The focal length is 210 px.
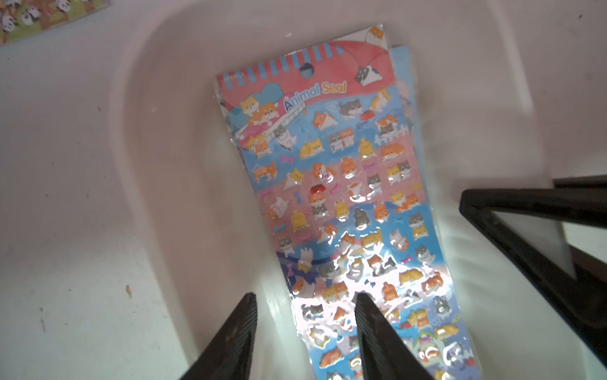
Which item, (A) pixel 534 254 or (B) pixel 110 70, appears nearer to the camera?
(A) pixel 534 254

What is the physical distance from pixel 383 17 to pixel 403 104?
0.194 ft

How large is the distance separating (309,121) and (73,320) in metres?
0.22

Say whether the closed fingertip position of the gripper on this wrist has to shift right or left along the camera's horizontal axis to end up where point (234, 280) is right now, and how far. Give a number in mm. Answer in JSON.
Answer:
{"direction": "left", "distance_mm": 51}

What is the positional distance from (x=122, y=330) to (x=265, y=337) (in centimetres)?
10.6

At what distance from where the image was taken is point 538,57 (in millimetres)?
147

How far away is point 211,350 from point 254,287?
0.10m

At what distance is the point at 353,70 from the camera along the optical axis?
0.390 ft

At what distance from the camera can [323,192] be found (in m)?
0.13

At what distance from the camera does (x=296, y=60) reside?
118 millimetres

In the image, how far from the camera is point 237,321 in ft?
0.25

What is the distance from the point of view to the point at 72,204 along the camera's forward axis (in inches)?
5.96

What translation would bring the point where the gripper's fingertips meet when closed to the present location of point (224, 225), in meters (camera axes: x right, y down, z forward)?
(-0.057, -0.025, 0.058)

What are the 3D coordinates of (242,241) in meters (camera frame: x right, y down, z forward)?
(-0.045, 0.037, 0.154)

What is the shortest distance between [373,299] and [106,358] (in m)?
0.20

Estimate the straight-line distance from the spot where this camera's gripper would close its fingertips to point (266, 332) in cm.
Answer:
8.8

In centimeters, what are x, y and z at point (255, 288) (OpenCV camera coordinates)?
(-3.6, 7.1, 15.8)

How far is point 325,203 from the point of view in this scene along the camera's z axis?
5.06 inches

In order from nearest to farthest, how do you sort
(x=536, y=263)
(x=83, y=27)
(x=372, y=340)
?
(x=372, y=340) < (x=536, y=263) < (x=83, y=27)

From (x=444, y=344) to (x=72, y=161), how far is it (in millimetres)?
287

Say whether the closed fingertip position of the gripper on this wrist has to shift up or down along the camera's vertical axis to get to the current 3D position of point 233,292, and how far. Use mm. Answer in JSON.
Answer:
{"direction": "down", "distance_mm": 23}

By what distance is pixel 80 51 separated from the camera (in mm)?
145

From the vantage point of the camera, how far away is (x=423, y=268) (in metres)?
0.14

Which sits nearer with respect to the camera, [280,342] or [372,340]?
[372,340]

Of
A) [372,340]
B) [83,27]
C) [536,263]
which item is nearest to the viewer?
[372,340]

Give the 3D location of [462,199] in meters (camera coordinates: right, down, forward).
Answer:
(0.092, 0.007, 0.123)

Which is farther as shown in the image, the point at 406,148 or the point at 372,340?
the point at 406,148
